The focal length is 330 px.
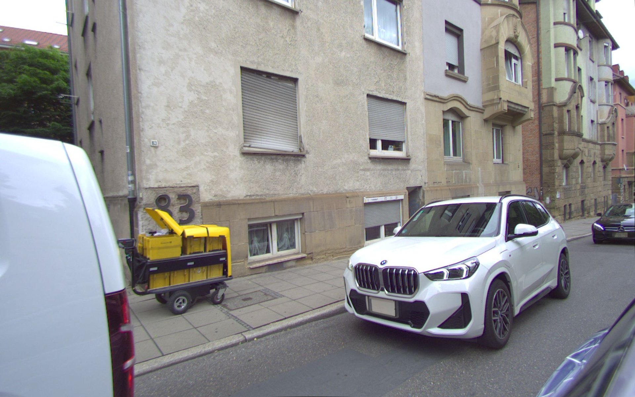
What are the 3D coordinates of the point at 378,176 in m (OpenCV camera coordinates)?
(1.87, -0.51, 9.37)

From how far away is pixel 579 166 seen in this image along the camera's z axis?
2282cm

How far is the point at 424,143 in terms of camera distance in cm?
1086

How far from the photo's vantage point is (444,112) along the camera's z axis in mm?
13508

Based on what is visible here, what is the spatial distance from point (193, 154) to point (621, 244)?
13221 millimetres

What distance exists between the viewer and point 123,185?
148 cm

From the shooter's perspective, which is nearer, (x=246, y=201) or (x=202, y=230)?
(x=202, y=230)

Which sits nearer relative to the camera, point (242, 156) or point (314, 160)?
point (242, 156)

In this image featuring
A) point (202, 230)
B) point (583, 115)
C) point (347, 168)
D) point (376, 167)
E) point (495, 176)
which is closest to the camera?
point (202, 230)

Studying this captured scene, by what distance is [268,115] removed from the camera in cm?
725

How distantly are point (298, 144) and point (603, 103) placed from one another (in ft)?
107

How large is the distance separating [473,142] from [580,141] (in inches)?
500

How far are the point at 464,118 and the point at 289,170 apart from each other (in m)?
8.94

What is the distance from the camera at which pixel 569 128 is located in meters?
19.6

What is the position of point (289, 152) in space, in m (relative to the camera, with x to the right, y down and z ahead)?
(-0.54, -0.92, 7.43)

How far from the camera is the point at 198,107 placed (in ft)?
20.2

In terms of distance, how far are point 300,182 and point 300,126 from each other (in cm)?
127

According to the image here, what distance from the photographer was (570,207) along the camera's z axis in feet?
69.6

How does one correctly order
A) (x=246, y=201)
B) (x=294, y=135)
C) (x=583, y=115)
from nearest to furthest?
(x=246, y=201)
(x=294, y=135)
(x=583, y=115)

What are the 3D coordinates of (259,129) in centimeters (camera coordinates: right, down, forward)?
(-115, -136, 707)

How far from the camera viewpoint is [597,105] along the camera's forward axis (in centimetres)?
2672

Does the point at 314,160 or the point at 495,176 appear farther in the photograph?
the point at 495,176

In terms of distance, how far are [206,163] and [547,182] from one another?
839 inches
